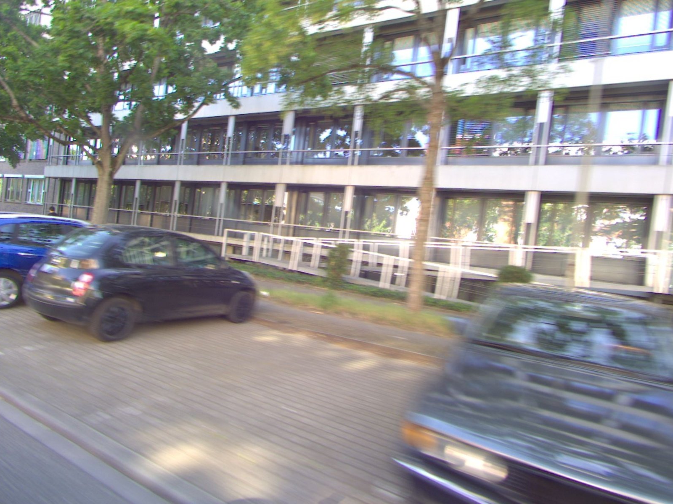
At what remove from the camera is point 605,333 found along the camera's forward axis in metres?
4.04

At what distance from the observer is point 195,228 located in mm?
25167

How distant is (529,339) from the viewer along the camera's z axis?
4.16 m

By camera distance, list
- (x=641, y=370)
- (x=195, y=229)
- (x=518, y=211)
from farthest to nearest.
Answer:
(x=195, y=229), (x=518, y=211), (x=641, y=370)

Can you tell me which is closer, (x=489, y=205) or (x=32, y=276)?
(x=32, y=276)

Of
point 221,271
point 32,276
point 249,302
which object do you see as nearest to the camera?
point 32,276

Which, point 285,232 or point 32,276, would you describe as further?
point 285,232

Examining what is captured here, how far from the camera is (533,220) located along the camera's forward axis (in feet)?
50.5

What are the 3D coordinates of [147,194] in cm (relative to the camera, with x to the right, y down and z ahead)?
(-1278, -375, 2758)

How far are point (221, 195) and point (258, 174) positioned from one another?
2792 mm

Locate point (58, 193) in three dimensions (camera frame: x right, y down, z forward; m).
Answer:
(-22.33, -4.53, 32.51)

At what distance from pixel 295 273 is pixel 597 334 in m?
12.5

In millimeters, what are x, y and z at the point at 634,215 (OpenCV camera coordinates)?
(10378, -1232, 15021)

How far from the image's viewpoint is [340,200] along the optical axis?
67.6ft

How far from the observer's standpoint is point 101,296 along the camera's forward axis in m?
5.09

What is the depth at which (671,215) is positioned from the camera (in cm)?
1354

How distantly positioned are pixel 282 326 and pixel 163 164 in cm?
2310

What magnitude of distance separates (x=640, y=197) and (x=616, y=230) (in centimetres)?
128

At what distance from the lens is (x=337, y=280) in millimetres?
13799

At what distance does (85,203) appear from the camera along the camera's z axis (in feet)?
102

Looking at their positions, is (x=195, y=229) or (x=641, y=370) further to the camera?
(x=195, y=229)

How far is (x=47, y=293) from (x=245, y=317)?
10.1ft

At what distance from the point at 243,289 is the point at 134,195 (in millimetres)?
24384
